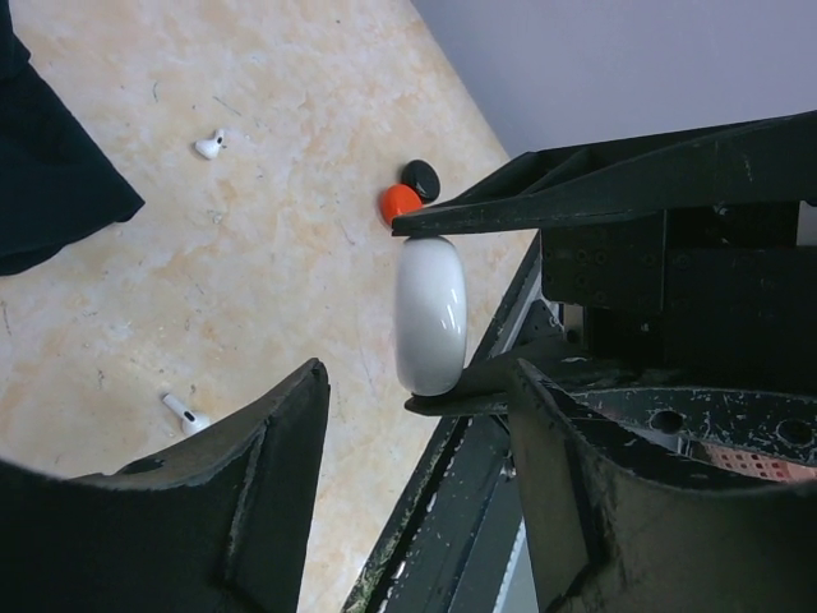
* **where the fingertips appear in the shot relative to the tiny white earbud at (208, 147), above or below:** Below.
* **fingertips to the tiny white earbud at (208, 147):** 11.9 inches.
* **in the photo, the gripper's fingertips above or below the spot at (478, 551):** Above.
